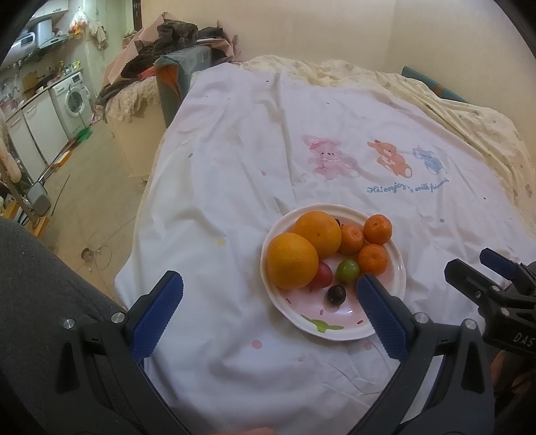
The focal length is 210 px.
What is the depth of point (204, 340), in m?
0.17
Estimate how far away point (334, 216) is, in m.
0.30
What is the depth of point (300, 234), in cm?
24.5
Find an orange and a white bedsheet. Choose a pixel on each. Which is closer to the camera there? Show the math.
Orange: at (319, 227), depth ~ 24.1 cm
White bedsheet: at (239, 160), depth ~ 36.5 cm
Comparison: 24.1 < 36.5
Answer: orange
